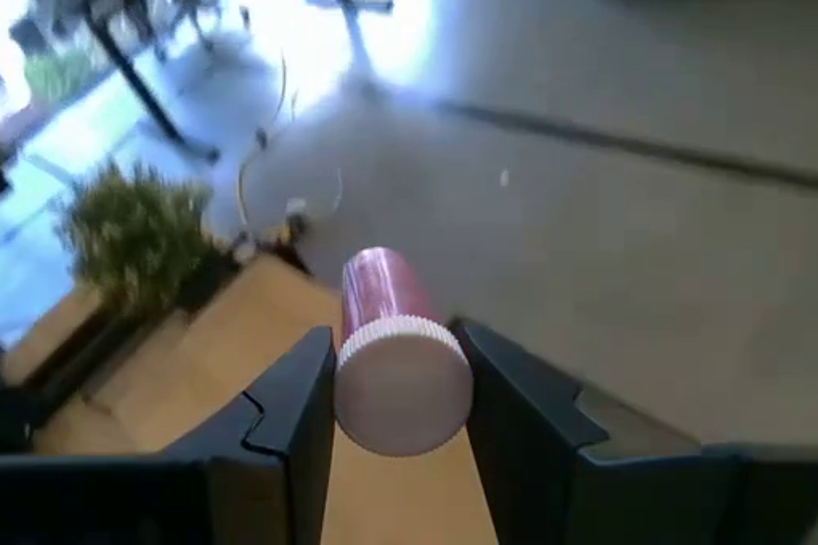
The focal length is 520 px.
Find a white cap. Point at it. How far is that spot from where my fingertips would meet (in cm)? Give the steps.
Where the fingertips would meet: at (403, 345), depth ~ 10.9 cm
White cap: at (403, 377), depth ~ 9.1 cm
Ahead = object depth - fingertip depth = 9.1 - 10.9 = -1.8 cm
Right of the fingertips ~ -0.2 cm
Down from the fingertips ~ 0.3 cm
Distance = sqrt(ahead**2 + right**2 + down**2) = sqrt((-1.8)**2 + (-0.2)**2 + 0.3**2) = 1.8 cm
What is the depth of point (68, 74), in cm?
312.9
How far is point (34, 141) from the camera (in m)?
3.207
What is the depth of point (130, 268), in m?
0.556
